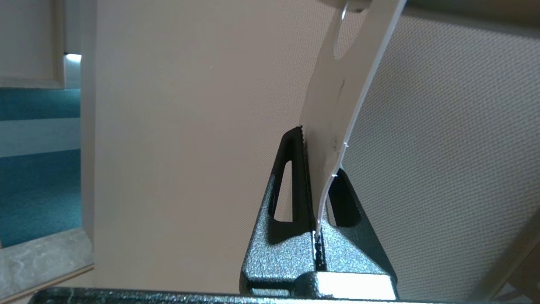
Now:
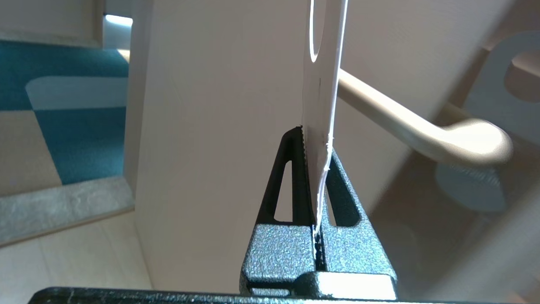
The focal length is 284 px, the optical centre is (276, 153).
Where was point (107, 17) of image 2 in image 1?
[69, 56]
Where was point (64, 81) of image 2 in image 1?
[16, 125]
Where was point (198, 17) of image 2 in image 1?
[139, 14]
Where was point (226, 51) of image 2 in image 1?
[174, 48]
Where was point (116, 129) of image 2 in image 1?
[76, 173]
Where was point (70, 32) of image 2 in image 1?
[27, 73]
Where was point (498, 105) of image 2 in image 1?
out of view
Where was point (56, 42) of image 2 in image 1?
[10, 85]
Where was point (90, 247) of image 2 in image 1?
out of view
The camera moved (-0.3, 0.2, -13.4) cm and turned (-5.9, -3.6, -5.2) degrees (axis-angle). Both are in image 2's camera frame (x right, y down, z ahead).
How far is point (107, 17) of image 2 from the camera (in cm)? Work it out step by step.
In image 1: (69, 56)
Lens distortion: small
Without the rotation = (69, 56) rotated by (5.9, 3.6, 5.2) degrees = (98, 9)
Parallax in x = 98 - 107 = -9 px, too small to triangulate
Depth by eye ~ 239.2 cm
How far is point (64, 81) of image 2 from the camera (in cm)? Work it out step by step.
In image 1: (16, 125)
Lens distortion: small
Without the rotation = (16, 125) rotated by (5.9, 3.6, 5.2) degrees = (47, 75)
Parallax in x = 47 - 64 = -17 px
Pixels from centre = 47 - 276 = -229 px
Depth = (focal length * move right - pixels from centre * move ahead) / parallax = (284 * (-0.3) - (-229) * (-13.4)) / (-17) = (-85.2 - 3068.6) / (-17) = -3153.8 / (-17) = 185.5 cm
